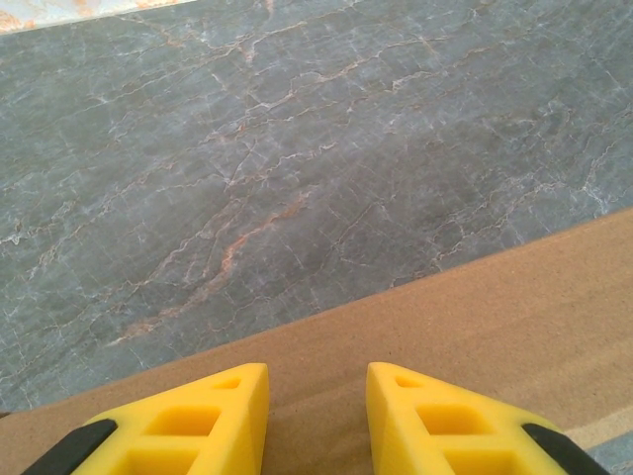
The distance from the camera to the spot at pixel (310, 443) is 9.4 centimeters.
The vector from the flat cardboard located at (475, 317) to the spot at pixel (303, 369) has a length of 5.3 centimeters.
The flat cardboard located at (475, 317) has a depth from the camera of 11.4 centimeters.
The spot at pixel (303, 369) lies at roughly 10.4 centimeters from the camera.
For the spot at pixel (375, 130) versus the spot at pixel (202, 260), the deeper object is the spot at pixel (375, 130).
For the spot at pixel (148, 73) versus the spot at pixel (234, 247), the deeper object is the spot at pixel (148, 73).
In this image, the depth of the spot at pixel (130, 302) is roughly 27.8 centimeters.
